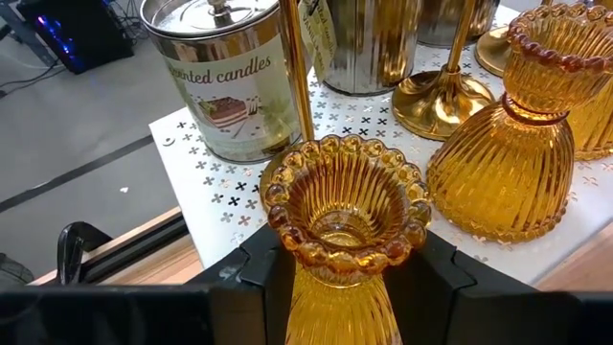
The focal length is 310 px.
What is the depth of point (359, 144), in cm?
8.7
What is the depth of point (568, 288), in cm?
27.6
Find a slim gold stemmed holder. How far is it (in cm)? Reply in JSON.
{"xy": [439, 96], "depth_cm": 19.1}
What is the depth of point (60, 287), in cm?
3.6
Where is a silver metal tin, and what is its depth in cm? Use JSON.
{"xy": [375, 23], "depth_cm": 18.5}
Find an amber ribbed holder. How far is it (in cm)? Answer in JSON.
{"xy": [348, 193], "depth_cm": 9.1}
